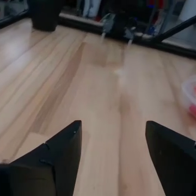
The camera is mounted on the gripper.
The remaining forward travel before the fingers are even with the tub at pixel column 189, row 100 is 27.4 centimeters.
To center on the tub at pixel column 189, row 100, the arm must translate right.
